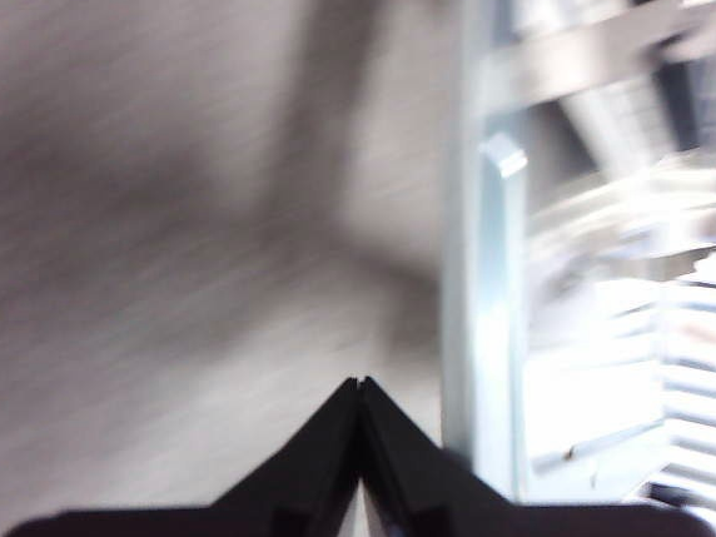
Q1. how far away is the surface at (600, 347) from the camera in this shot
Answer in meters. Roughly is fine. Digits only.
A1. 0.29

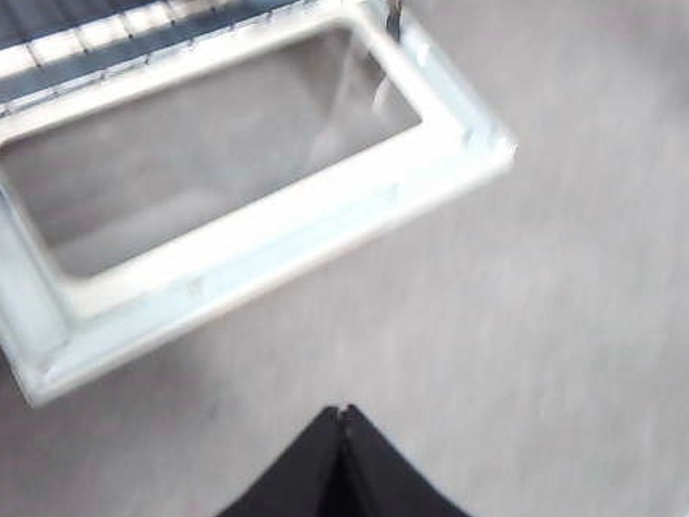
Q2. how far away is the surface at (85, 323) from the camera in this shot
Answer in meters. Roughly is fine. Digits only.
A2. 0.35

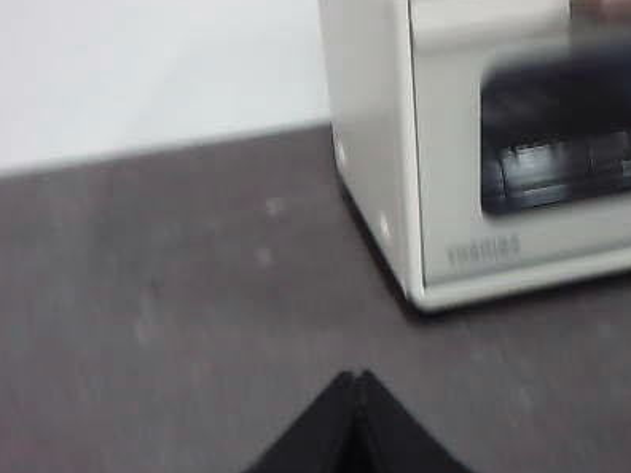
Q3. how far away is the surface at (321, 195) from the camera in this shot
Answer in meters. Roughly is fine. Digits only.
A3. 0.59

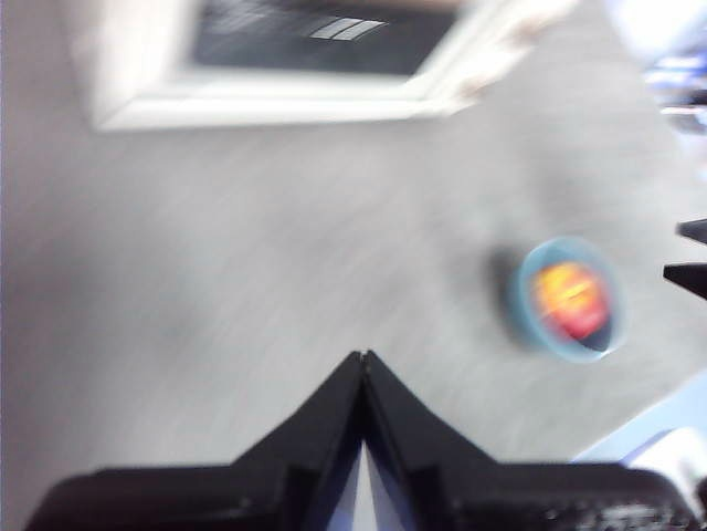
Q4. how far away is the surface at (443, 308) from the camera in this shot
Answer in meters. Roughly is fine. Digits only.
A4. 0.48

